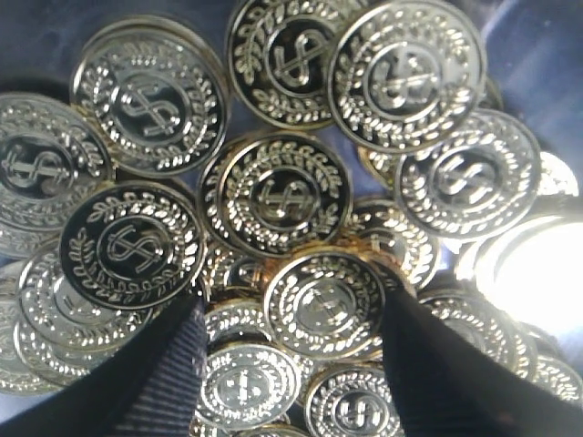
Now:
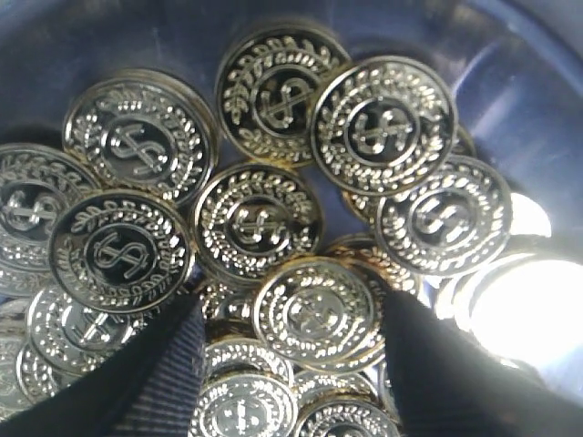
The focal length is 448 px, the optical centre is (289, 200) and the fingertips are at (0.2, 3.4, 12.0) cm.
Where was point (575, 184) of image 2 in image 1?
out of view
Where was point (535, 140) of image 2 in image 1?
[567, 94]
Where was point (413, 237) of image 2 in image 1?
[433, 197]
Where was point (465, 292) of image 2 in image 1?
[488, 257]
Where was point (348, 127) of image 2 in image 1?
[368, 76]
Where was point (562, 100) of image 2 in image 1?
out of view
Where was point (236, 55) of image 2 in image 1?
[245, 8]
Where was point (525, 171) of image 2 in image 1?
[555, 128]
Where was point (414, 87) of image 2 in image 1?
[442, 31]
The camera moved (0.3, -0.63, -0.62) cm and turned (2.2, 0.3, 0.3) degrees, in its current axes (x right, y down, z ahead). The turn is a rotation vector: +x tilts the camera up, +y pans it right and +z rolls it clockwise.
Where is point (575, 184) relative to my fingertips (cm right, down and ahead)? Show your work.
In image 1: out of view, so can't triangulate
Depth by eye ≈ 11.5 cm
Right of the camera = (x − centre x) × depth ÷ focal length = (575 − 289) × 11.5 ÷ 448 = 7.3 cm
Down from the camera = (y − centre y) × depth ÷ focal length = (184 − 200) × 11.5 ÷ 448 = -0.4 cm
From the fingertips = (right, down, depth) − fingertips = (7.3, -0.4, 11.5) − (0.2, 3.4, 12.0) = (7.1, -3.8, -0.5) cm
Is that point where the fingertips would close? no
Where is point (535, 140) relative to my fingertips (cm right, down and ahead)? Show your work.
In image 1: (567, 94)
Lens distortion: small
With the camera's turn undone = (567, 94) rotated by (-2.2, -0.3, -0.3) degrees = (561, 111)
Parallax in y = 111 − 140 = -29 px
Pixels from centre = 111 − 200 = -89 px
Depth = (focal length × move down − pixels from centre × move ahead) ÷ parallax = (448 × (-0.63) − (-89) × (-0.62)) ÷ (-29) = (-282.24 − 55.18) ÷ (-29) = -337.42 ÷ (-29) = 11.6 cm
Right of the camera = (x − centre x) × depth ÷ focal length = (535 − 289) × 11.6 ÷ 448 = 6.4 cm
Down from the camera = (y − centre y) × depth ÷ focal length = (140 − 200) × 11.6 ÷ 448 = -1.6 cm
From the fingertips = (right, down, depth) − fingertips = (6.4, -1.6, 11.6) − (0.2, 3.4, 12.0) = (6.2, -5.0, -0.4) cm
Is that point where the fingertips would close? no
